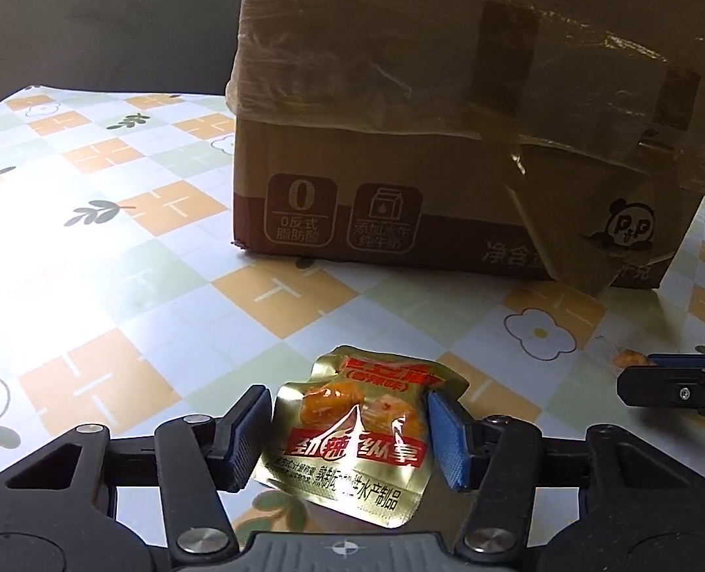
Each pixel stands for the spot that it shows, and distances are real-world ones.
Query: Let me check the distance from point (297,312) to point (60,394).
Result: 11.9 cm
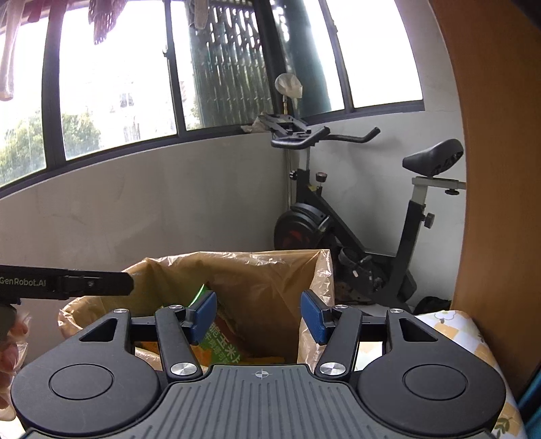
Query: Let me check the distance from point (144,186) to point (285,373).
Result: 124.1 cm
